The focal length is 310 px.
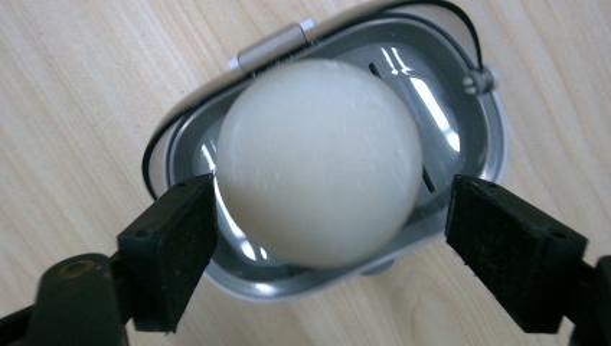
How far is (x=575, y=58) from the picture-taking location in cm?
15.4

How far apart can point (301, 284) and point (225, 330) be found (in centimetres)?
5.4

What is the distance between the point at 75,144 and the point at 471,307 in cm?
23.3

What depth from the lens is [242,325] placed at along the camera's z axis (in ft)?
0.582

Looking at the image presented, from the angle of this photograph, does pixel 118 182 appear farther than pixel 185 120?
Yes

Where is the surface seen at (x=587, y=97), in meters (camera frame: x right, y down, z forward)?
(0.142, -0.038, 0.157)

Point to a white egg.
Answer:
[322,157]

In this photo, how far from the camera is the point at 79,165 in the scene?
0.167 m

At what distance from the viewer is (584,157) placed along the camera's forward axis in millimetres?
161

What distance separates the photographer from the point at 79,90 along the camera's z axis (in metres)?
0.161

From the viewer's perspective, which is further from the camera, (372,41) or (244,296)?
(244,296)

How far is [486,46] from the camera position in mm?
154

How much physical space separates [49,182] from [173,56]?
9.7 centimetres

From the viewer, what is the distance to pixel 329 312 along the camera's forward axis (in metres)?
0.175

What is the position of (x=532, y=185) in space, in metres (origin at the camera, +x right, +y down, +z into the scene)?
(0.120, 0.007, 0.163)

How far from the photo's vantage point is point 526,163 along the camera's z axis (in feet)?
0.532

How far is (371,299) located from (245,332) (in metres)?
0.074

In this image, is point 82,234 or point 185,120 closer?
point 185,120

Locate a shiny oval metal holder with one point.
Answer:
(473, 130)
